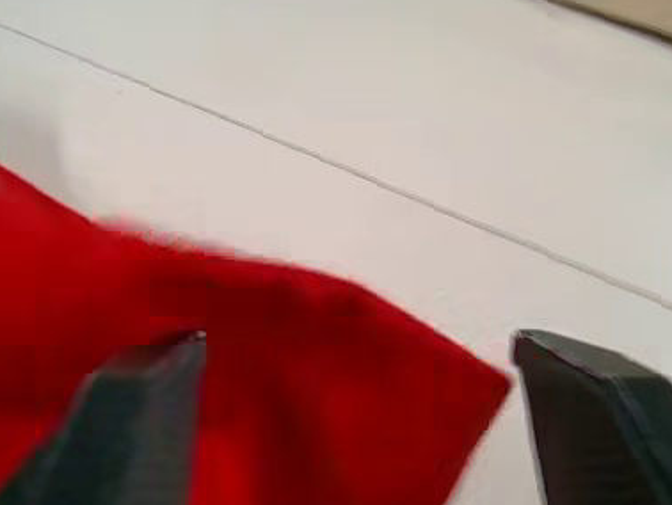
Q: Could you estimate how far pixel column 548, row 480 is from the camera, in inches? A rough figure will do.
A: About 4 in from the camera.
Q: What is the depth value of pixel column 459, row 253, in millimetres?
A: I'd estimate 228 mm.
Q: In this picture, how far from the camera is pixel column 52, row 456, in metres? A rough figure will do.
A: Approximately 0.06 m.
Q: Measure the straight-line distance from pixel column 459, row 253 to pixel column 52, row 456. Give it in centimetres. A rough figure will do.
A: roughly 18 cm
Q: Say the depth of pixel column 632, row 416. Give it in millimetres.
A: Depth: 68 mm.
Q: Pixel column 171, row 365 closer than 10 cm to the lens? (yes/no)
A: Yes
